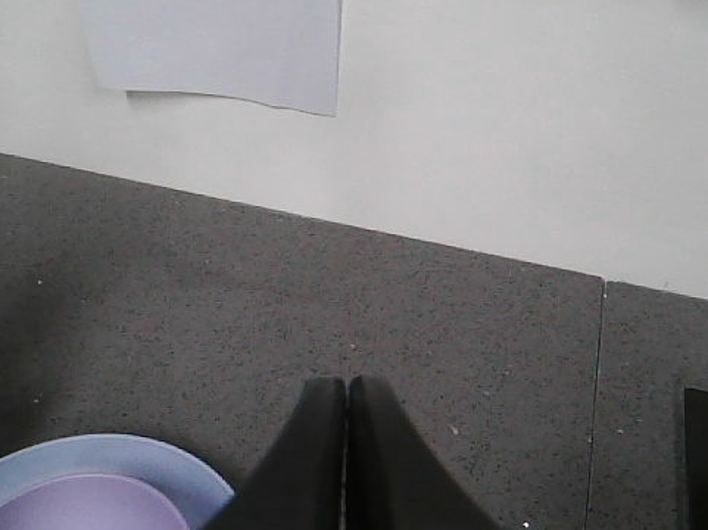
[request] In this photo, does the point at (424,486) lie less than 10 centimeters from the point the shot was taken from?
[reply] yes
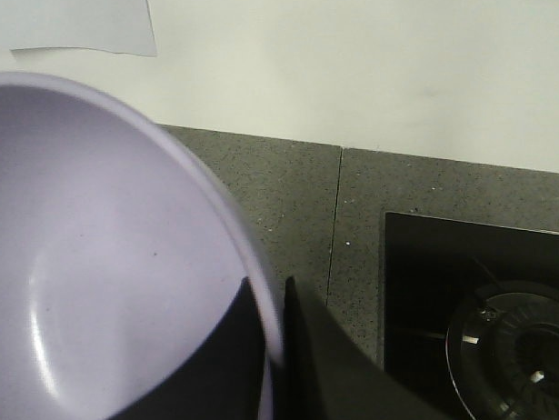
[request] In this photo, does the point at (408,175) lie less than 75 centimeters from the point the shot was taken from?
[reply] yes
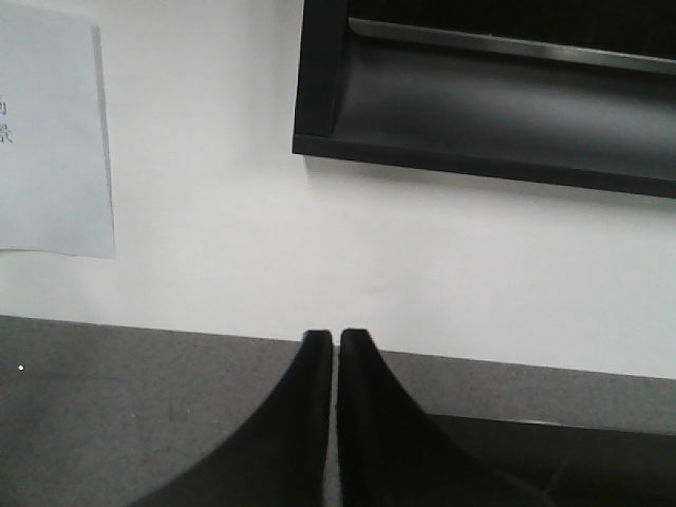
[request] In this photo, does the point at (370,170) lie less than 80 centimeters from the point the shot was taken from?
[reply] yes
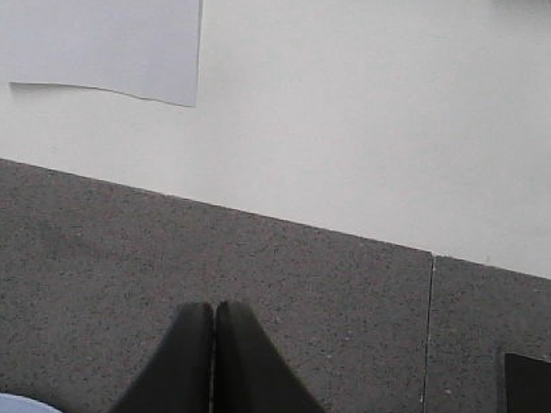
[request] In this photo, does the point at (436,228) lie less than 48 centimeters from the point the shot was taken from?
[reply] no
